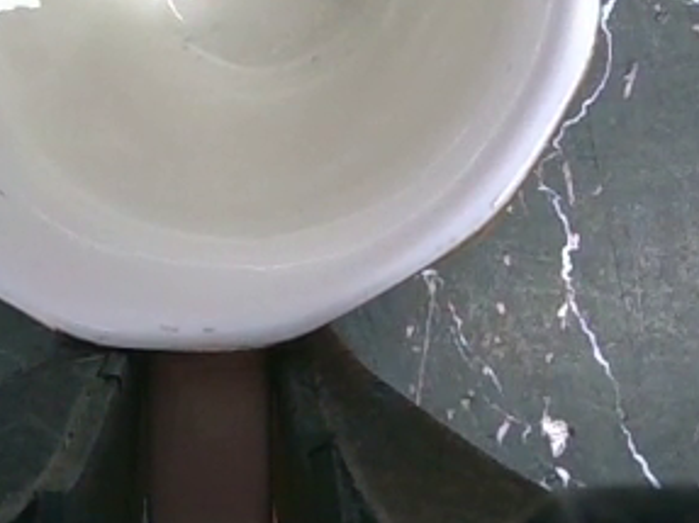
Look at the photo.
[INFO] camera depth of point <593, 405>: 237 mm.
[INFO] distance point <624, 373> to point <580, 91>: 61 mm.
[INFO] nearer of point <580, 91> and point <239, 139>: Point <239, 139>.
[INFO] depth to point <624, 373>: 235 mm.
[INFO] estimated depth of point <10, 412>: 93 mm.
